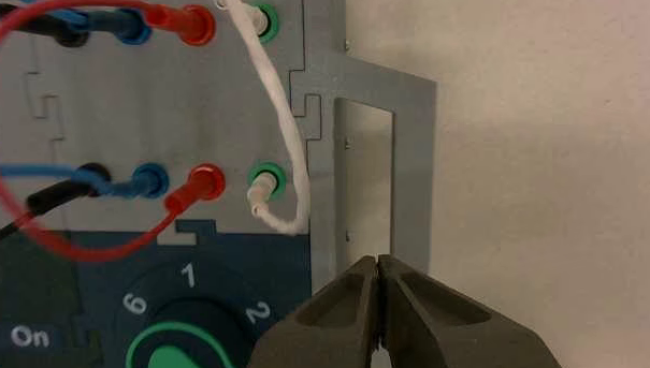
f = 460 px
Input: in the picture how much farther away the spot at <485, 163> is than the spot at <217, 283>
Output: 2.2 inches.
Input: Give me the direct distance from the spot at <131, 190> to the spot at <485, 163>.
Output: 7.0 inches.
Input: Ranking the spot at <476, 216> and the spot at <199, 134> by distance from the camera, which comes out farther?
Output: The spot at <476, 216>.
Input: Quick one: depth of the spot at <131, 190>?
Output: 6.5 inches.
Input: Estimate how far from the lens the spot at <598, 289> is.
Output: 10.0 inches.
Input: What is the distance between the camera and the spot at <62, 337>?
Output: 8.1 inches.
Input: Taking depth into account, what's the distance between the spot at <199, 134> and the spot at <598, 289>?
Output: 9.2 inches.
